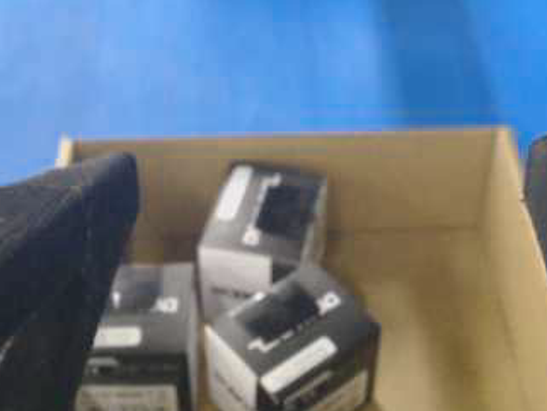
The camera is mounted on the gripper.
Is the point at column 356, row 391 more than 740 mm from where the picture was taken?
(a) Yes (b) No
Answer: b
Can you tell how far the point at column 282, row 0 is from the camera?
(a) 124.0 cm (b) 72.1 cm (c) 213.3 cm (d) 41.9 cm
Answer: b
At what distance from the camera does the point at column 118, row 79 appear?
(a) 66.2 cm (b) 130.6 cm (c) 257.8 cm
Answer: a
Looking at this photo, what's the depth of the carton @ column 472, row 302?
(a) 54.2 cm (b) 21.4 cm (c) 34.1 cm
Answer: a
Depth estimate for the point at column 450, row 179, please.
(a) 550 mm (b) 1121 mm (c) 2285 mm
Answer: a
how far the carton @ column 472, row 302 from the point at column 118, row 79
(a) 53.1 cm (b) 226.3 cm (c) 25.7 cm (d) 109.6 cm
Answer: c
